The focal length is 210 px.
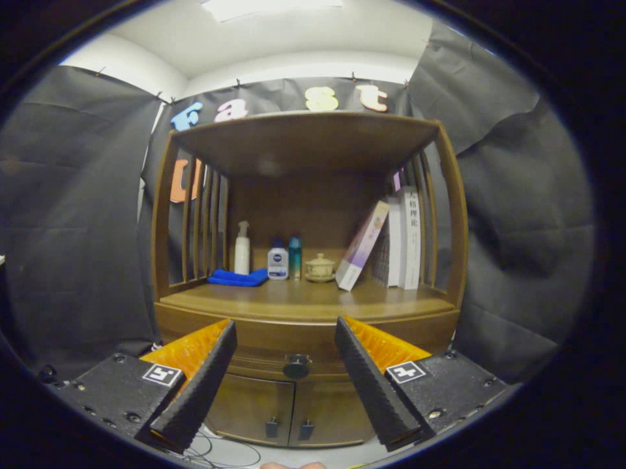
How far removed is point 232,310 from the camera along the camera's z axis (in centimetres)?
30.5

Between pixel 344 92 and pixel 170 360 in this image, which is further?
pixel 344 92

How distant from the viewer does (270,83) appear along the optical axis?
1.06 metres

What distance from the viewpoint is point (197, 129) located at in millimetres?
316

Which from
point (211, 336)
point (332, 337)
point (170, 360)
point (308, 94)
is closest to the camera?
point (170, 360)

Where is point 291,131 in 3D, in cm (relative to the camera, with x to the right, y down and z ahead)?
(-3.7, -23.8, 37.1)

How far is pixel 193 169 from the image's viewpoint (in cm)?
42.3

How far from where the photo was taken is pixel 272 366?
0.905 feet

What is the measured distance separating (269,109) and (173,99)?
2.976 ft

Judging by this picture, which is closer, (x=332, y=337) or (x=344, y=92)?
(x=332, y=337)

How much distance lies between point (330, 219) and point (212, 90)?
146.5cm

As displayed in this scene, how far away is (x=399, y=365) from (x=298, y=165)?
0.57m

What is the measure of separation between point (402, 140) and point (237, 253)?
55.7cm

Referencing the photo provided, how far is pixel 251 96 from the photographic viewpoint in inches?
41.22

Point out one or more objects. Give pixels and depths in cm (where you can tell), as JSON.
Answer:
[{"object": "brown wooden cabinet", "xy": [306, 306], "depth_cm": 35.3}, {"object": "small lidded pot", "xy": [321, 268], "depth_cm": 54.8}, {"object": "folded blue cloth", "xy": [238, 279], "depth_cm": 49.2}, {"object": "white pump bottle", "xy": [242, 249], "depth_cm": 58.6}, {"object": "dark round knob", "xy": [296, 367]}]

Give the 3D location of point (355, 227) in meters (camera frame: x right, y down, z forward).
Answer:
(0.131, -0.026, 0.634)

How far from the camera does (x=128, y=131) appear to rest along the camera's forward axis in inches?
28.32

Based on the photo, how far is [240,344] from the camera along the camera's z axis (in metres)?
0.28
